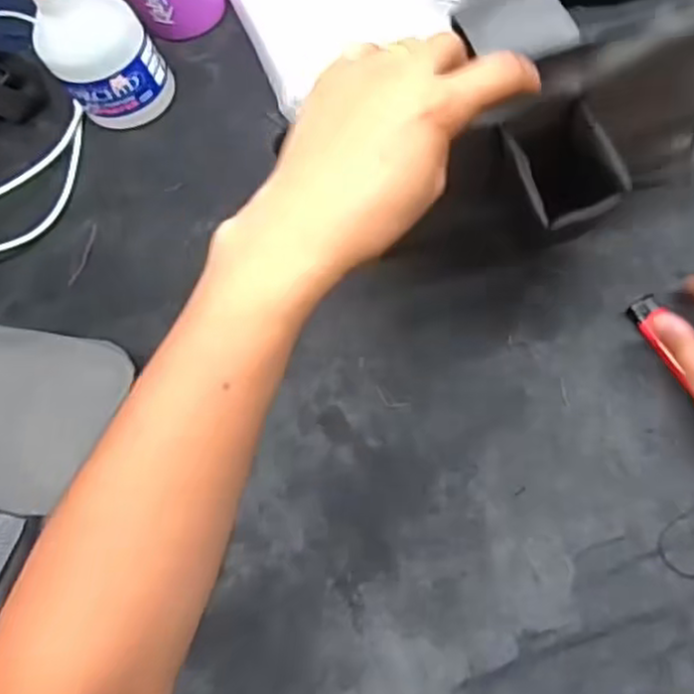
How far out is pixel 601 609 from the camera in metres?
0.426

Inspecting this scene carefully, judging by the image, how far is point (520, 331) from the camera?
490mm

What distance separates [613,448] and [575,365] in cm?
6.0

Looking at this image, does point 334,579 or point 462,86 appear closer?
point 462,86

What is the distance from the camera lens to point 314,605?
1.530 ft

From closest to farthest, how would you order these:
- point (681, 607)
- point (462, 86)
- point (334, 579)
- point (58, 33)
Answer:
point (462, 86)
point (681, 607)
point (334, 579)
point (58, 33)

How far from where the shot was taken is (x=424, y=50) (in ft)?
0.945

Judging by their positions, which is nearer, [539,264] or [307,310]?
[307,310]

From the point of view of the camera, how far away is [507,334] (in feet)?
1.610

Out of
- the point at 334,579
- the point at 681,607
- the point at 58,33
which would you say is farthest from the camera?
the point at 58,33

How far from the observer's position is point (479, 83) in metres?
0.269

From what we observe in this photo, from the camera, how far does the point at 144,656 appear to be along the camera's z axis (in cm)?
30.7

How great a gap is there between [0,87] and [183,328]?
48.4 cm

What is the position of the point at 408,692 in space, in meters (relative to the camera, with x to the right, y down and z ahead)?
(0.040, 0.193, 0.436)

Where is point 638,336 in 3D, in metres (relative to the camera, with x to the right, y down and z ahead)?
(0.207, -0.007, 0.470)

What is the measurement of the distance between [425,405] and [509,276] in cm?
10.9

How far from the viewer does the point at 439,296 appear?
0.502 metres

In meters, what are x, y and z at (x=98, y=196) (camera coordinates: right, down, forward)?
(-0.202, -0.130, 0.614)

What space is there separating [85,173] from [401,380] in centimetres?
33.5

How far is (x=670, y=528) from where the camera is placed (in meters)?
0.431

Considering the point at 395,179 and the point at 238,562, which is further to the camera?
the point at 238,562

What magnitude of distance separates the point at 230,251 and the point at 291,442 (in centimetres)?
23.9

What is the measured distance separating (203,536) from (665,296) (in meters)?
0.344
